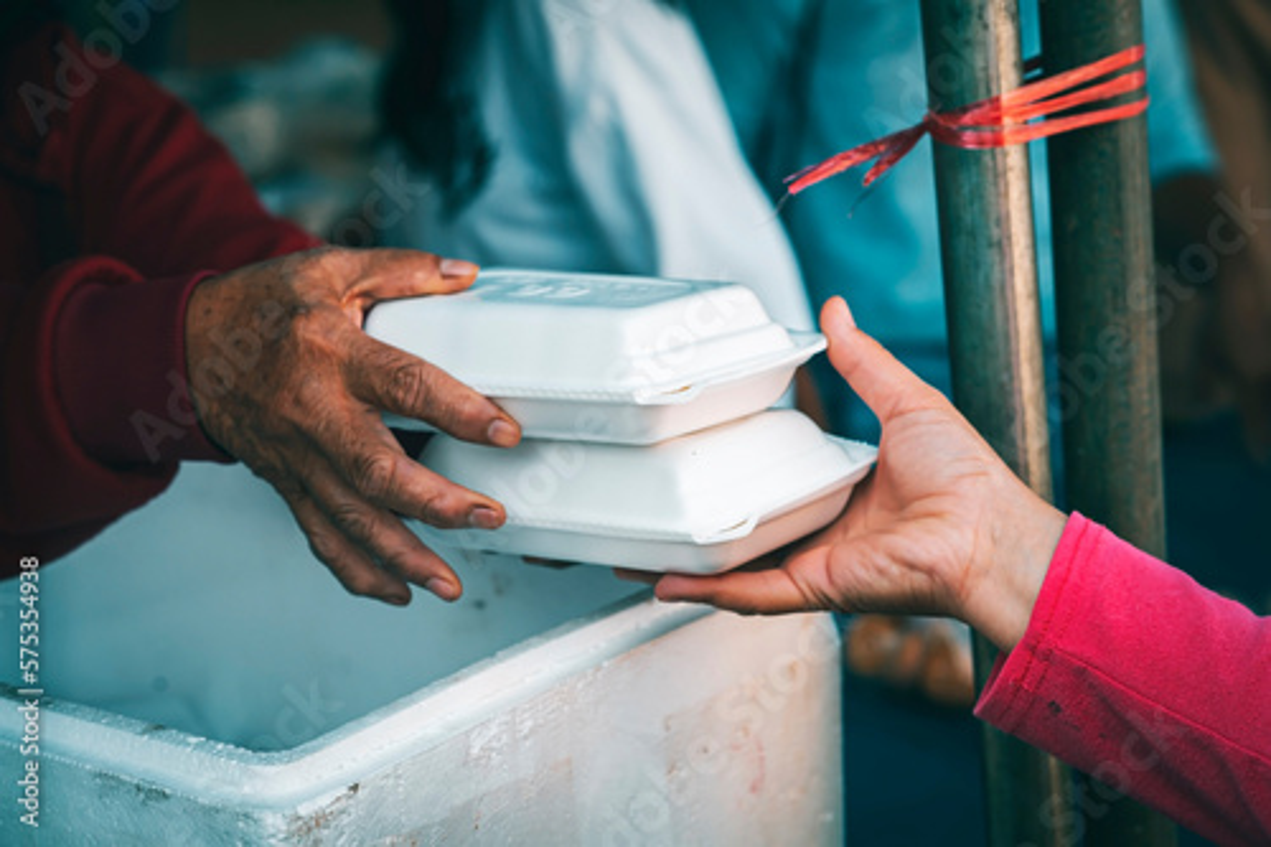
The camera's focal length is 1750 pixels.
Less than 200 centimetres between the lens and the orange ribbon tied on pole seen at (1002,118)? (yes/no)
Yes.
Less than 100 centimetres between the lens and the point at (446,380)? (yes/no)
Yes.
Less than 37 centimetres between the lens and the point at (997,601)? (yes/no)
No.
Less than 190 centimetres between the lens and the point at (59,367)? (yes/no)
Yes.
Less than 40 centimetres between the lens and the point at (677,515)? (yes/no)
No.
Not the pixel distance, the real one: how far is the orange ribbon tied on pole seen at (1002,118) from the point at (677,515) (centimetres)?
~23.4 centimetres.
